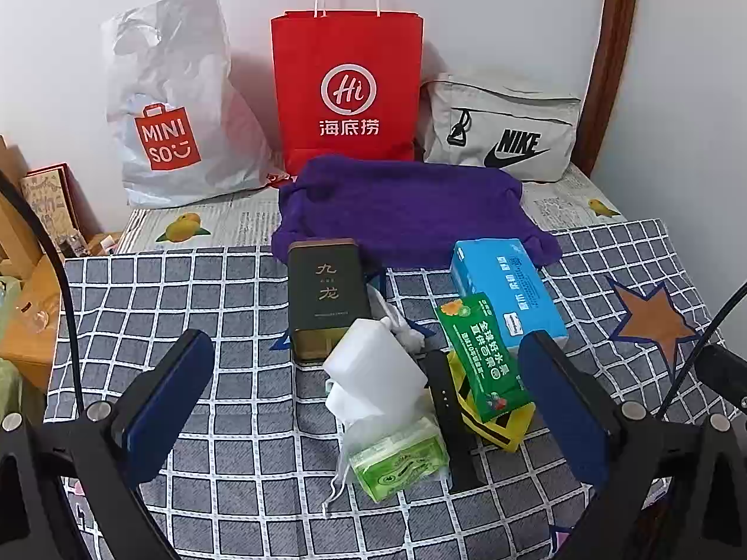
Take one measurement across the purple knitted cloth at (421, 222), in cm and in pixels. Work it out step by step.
Physical span ≈ 38.5 cm
Opposite edges: (279, 211), (548, 232)
Span in pixels = √((548 - 279)² + (232 - 211)²) = 270 px
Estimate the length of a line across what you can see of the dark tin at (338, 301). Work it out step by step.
Physical span ≈ 7.8 cm
Opposite edges: (288, 303), (368, 300)
Span in pixels = √((368 - 288)² + (303 - 300)²) = 80 px
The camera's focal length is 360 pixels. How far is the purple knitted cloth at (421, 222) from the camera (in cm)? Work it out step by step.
Depth = focal length · physical span / span in pixels = 360 · 38.5 / 270 = 51.3 cm
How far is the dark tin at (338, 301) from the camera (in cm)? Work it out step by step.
Depth = focal length · physical span / span in pixels = 360 · 7.8 / 80 = 35.1 cm
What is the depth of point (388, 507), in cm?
24.3
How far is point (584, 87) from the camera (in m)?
0.741
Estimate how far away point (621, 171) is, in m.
0.723
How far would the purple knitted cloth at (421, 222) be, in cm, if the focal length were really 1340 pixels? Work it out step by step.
Depth = focal length · physical span / span in pixels = 1340 · 38.5 / 270 = 191.1 cm
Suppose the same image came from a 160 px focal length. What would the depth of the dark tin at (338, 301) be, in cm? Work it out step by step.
Depth = focal length · physical span / span in pixels = 160 · 7.8 / 80 = 15.6 cm
